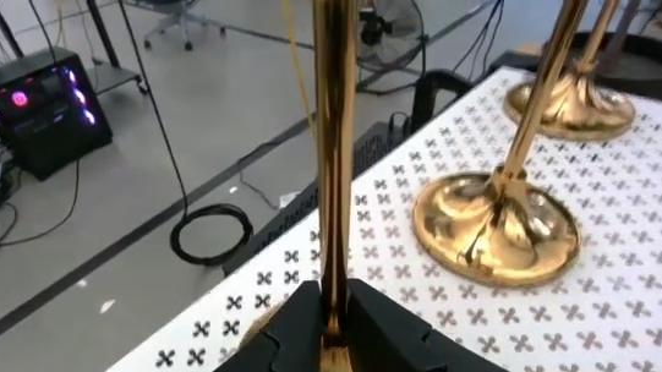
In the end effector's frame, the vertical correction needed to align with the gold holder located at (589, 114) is 3.9 centimetres up.
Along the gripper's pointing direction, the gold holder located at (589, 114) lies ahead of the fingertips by 12.6 centimetres.
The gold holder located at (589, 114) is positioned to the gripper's right.
